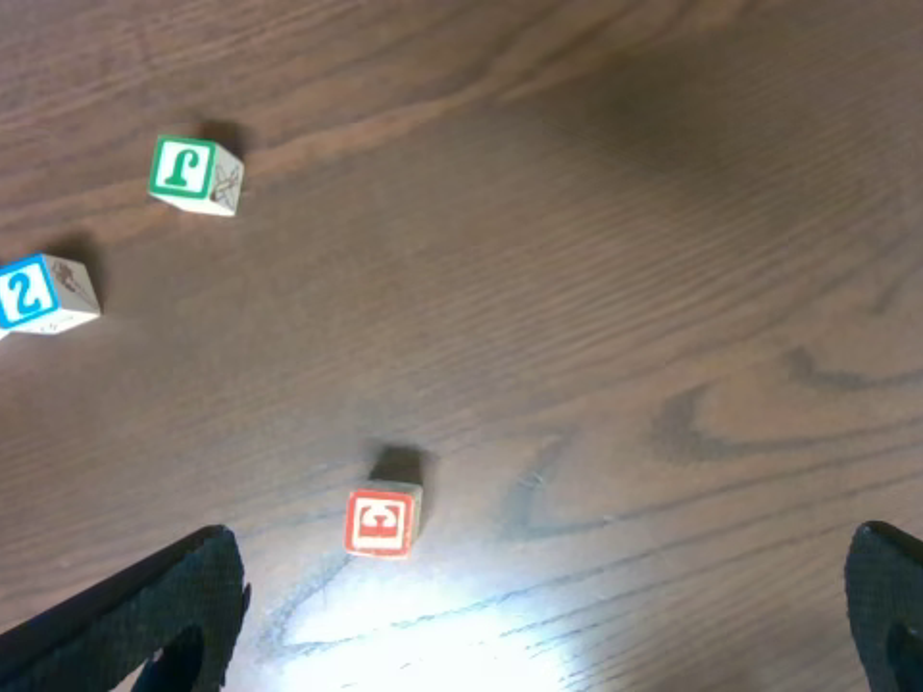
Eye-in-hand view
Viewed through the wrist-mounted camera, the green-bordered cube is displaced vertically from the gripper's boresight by 0.9 in up.
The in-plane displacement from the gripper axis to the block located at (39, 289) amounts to 9.5 in left and 1.1 in down.
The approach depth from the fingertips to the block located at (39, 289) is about 8.2 in.
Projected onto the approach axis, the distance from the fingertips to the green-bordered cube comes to 9.3 in.
